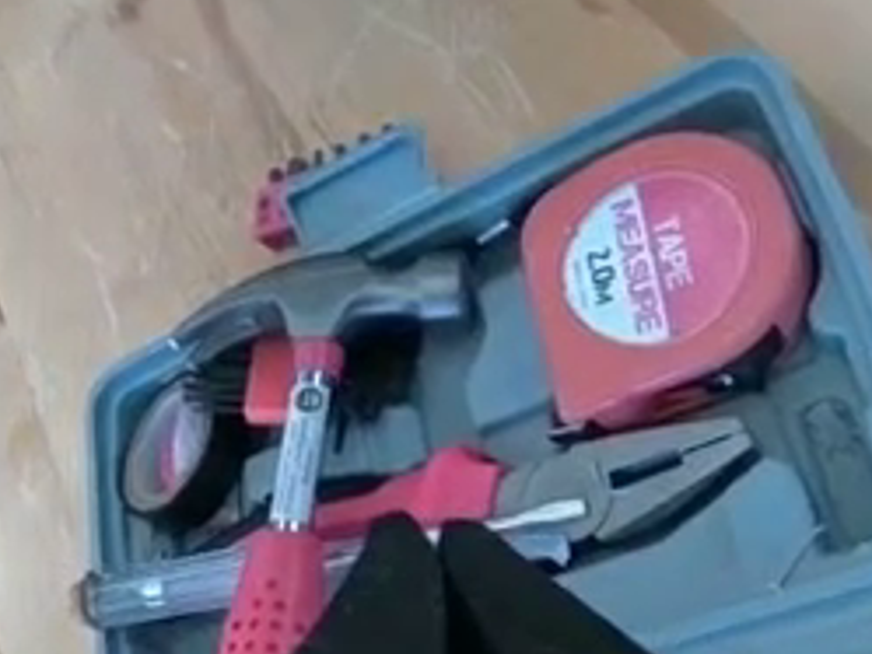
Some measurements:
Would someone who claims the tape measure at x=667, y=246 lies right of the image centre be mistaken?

no

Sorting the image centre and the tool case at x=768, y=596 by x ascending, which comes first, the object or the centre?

the centre

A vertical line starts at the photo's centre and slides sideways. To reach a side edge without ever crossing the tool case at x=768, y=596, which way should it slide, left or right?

left

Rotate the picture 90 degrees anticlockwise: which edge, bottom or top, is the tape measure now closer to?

top

